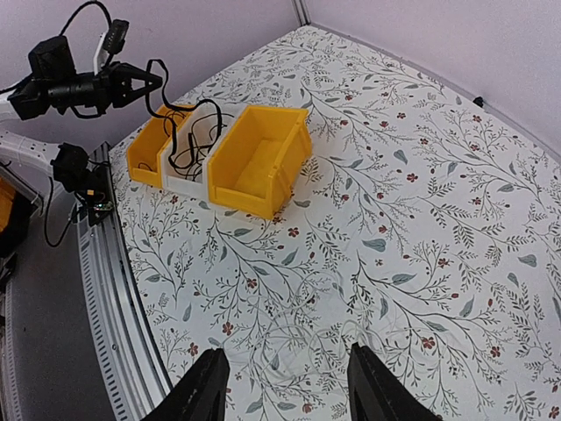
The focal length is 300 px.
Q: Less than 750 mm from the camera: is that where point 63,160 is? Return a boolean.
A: True
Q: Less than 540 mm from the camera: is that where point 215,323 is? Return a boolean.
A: True
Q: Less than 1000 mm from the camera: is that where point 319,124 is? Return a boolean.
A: True
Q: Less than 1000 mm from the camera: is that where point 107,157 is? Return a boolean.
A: True
